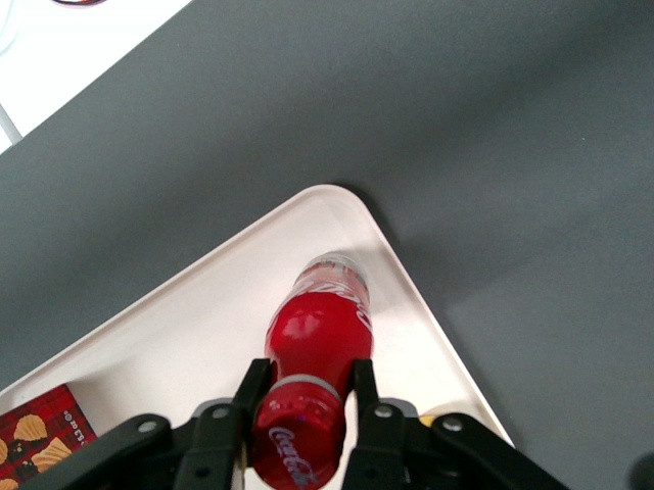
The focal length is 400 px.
Please verify whether the lens is less than 20 centimeters from the surface at column 201, row 84.
A: No B: Yes
=> A
How far back from the lens is the surface at column 283, row 159?
A: 29.3 centimeters B: 48.2 centimeters
=> A
Tell me how far into the scene the surface at column 203, row 44 sits, measured from the camera.
A: 7.2 centimeters B: 14.5 centimeters C: 29.4 centimeters D: 3.6 centimeters
=> C
